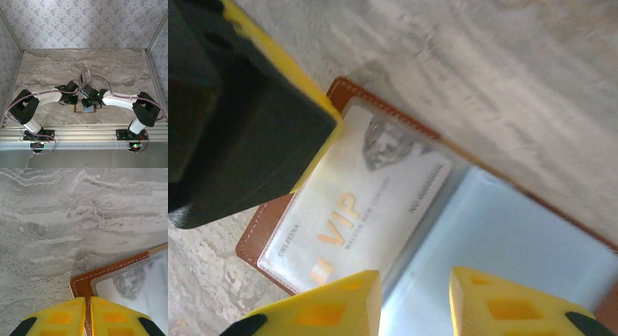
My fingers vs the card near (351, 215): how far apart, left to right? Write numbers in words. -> Three centimetres left.
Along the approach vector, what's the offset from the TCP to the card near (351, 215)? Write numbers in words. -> Five centimetres.
